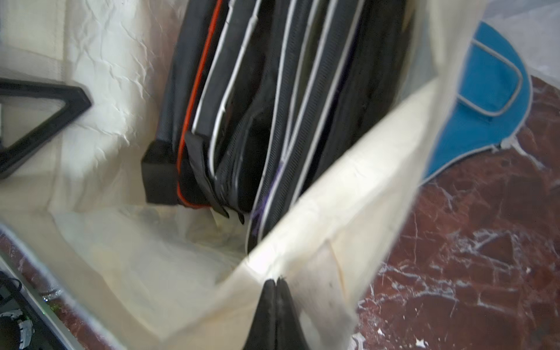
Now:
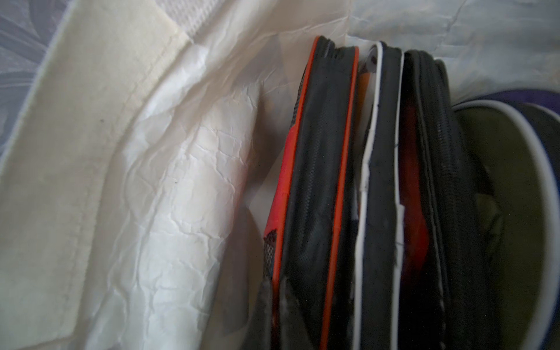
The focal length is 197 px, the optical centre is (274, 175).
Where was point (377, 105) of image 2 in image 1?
out of view
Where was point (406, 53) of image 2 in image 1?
out of view
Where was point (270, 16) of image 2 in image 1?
out of view
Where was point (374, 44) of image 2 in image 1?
out of view
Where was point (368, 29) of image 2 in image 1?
out of view
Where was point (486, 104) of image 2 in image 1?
out of view
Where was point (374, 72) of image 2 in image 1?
out of view
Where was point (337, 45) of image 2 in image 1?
out of view
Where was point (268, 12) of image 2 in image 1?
out of view
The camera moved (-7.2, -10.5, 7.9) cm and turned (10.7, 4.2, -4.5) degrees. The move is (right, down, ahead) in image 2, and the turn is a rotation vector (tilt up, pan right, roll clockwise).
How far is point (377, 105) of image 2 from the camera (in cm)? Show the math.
In image 1: out of view, so can't triangulate
Depth: about 10.7 cm
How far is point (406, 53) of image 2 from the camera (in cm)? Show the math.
In image 1: out of view, so can't triangulate
Depth: about 12.4 cm
